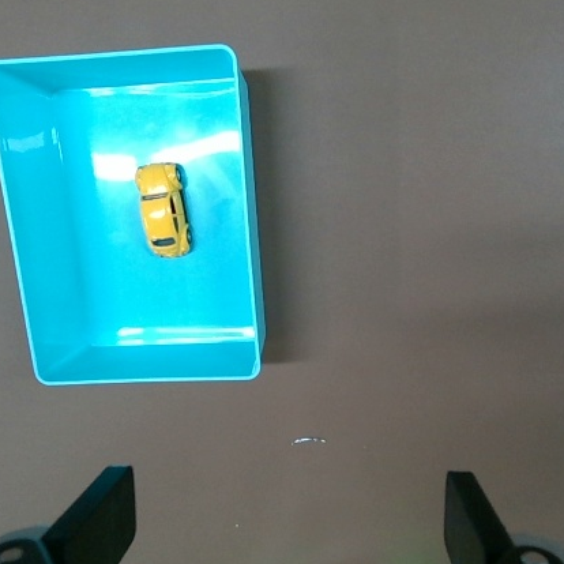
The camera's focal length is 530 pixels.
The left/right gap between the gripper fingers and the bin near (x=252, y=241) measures 63 mm left.
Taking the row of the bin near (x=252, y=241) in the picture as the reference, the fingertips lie below it.
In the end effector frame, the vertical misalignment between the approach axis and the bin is 90 mm up.
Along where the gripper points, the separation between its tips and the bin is 377 mm.
